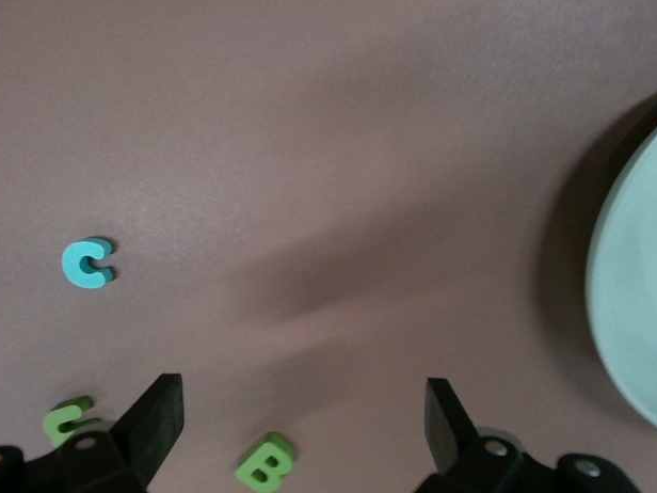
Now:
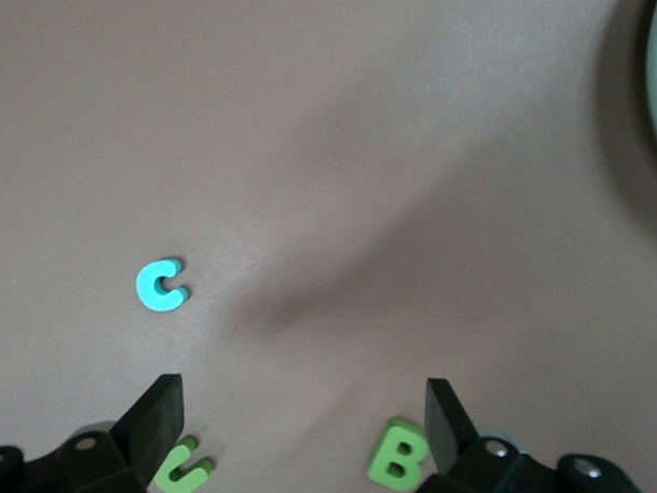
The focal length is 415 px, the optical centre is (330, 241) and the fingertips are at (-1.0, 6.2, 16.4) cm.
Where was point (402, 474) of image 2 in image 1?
[264, 480]
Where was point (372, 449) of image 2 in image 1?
[244, 455]
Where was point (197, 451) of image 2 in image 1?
[89, 412]
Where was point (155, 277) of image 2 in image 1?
[81, 256]
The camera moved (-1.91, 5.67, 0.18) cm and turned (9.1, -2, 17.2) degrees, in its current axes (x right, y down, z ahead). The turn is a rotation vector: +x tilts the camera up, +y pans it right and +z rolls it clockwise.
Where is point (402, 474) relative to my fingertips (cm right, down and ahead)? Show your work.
Same point in image 1: (264, 480)
Lens distortion: small
Without the rotation = (264, 480) rotated by (-9.1, 2, -17.2) degrees = (364, 584)
Disparity in y = 584 − 474 = 110 px
Pixels from centre = 584 − 241 = 343 px
Depth = (focal length × move down − pixels from centre × move ahead) / disparity = (415 × 5.67 − 343 × 0.18) / 110 = (2353.05 − 61.74) / 110 = 2291.31 / 110 = 20.8 cm
Right of the camera = (x − centre x) × depth / focal length = (402 − 330) × 20.8 / 415 = 3.6 cm
Down from the camera = (y − centre y) × depth / focal length = (474 − 241) × 20.8 / 415 = 11.7 cm
From the fingertips = (right, down, depth) − fingertips = (3.6, 11.7, 20.8) − (-1.0, 6.2, 16.4) = (4.6, 5.5, 4.4) cm
Between the fingers? no
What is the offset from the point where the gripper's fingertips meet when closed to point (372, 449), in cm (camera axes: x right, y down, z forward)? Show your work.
Same point in image 1: (244, 455)
Lens distortion: small
Without the rotation = (244, 455) rotated by (-9.1, 2, -17.2) degrees = (335, 561)
Disparity in y = 561 − 449 = 112 px
Pixels from centre = 561 − 241 = 320 px
Depth = (focal length × move down − pixels from centre × move ahead) / disparity = (415 × 5.67 − 320 × 0.18) / 112 = (2353.05 − 57.6) / 112 = 2295.45 / 112 = 20.5 cm
Right of the camera = (x − centre x) × depth / focal length = (372 − 330) × 20.5 / 415 = 2.1 cm
Down from the camera = (y − centre y) × depth / focal length = (449 − 241) × 20.5 / 415 = 10.3 cm
From the fingertips = (right, down, depth) − fingertips = (2.1, 10.3, 20.5) − (-1.0, 6.2, 16.4) = (3.1, 4.1, 4.1) cm
Between the fingers? no
